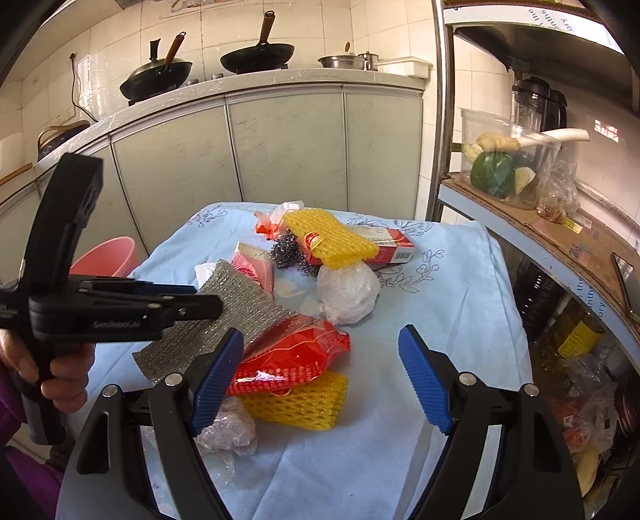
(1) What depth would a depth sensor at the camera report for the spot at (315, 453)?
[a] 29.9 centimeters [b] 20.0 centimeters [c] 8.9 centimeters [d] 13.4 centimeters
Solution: d
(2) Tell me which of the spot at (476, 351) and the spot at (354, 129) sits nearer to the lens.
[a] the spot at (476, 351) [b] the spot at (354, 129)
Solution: a
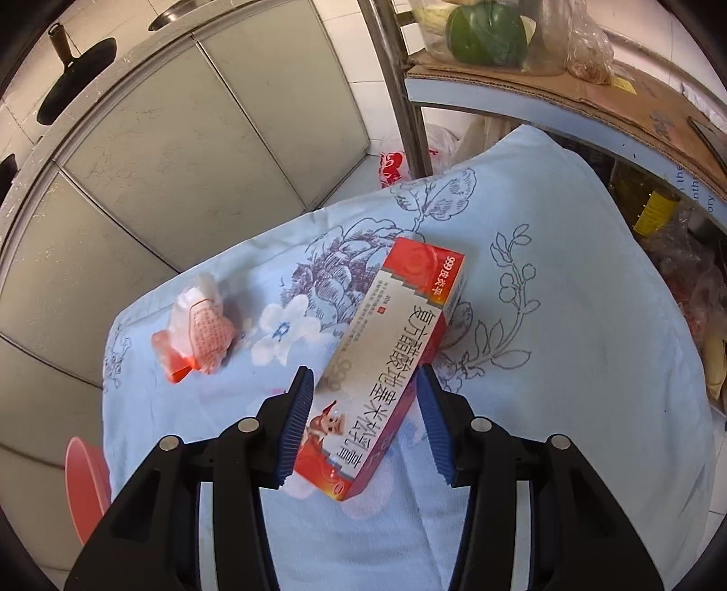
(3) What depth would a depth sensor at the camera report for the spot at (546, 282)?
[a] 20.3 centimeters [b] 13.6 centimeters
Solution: b
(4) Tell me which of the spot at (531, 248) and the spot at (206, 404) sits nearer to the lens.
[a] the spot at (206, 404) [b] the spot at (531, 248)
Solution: b
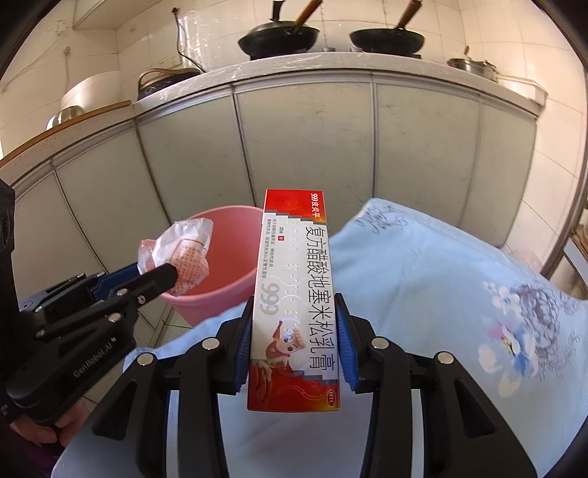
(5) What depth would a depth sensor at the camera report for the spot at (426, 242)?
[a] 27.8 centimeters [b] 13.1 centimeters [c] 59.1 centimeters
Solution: a
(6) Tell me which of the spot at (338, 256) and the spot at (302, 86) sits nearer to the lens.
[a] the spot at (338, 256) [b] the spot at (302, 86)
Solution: a
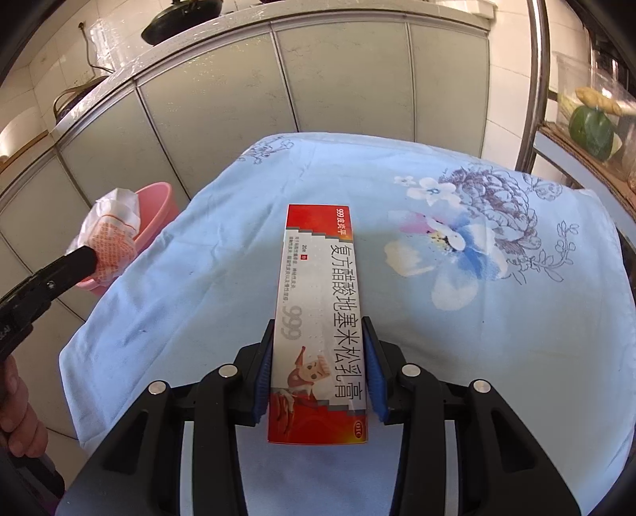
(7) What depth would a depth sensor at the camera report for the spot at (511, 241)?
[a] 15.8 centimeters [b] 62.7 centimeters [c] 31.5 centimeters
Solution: a
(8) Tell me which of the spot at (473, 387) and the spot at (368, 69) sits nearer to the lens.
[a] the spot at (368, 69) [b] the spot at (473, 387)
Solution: b
